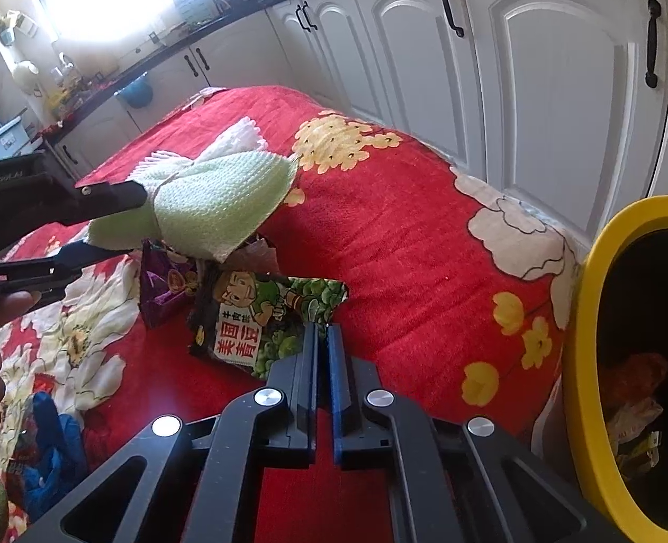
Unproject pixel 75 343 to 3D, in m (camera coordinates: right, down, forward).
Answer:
(-0.195, 0.058, 0.184)

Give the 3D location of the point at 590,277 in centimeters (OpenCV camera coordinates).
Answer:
(16.0, 0.6, 15.6)

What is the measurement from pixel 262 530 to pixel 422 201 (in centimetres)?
16.6

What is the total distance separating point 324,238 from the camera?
0.568ft

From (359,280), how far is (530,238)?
0.280 ft

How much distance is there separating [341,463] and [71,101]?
2145 mm

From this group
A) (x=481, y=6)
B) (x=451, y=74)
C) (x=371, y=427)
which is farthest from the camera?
(x=451, y=74)

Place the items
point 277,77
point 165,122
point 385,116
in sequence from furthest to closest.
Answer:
point 277,77
point 385,116
point 165,122

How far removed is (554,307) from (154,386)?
0.660 ft

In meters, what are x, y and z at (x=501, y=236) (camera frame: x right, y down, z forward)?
(0.078, -0.015, 0.136)

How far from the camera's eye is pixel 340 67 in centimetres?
103.4

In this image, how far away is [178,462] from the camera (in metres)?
0.06

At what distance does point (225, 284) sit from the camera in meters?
0.15

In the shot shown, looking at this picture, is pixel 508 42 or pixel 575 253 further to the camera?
pixel 508 42

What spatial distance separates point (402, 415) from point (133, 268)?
0.733 ft

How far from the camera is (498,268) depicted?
0.13 meters

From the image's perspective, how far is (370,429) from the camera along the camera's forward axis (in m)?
0.07

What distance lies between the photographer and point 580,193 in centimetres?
46.6

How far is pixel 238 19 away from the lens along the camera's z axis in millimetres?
1159

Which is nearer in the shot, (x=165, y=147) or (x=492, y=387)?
(x=492, y=387)

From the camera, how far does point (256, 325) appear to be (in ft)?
0.45

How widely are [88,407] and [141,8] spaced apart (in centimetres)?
220.8

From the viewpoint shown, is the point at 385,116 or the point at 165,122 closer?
the point at 165,122
